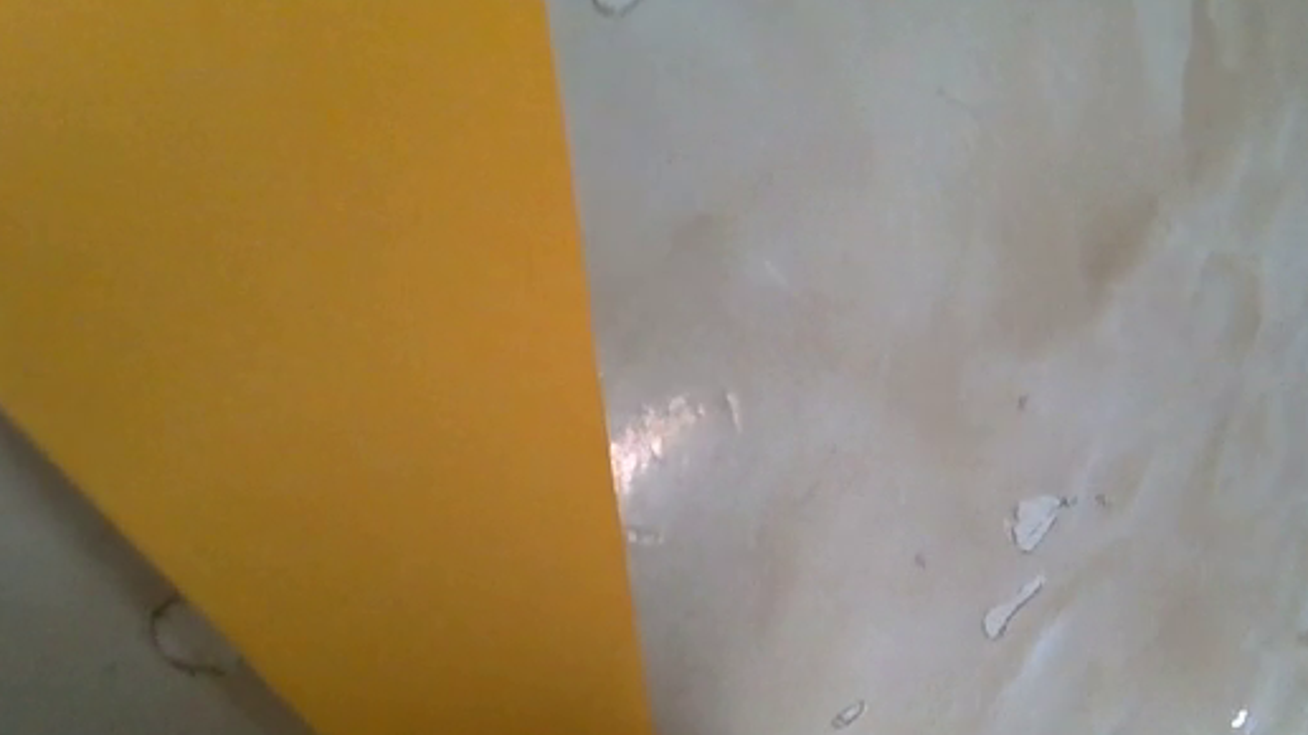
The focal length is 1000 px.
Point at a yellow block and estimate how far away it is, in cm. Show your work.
Position in the image: (264, 280)
Edges: (15, 419), (589, 335)
Size in the image = sqrt((589 - 15)^2 + (419 - 335)^2) = 580 px
True size: about 3.2 cm
Distance from the camera = focal length * true size / size in the image = 1000 * 3.2 / 580 = 5.5 cm
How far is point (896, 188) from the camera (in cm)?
8.9
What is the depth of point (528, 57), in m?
0.060
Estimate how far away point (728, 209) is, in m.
0.079
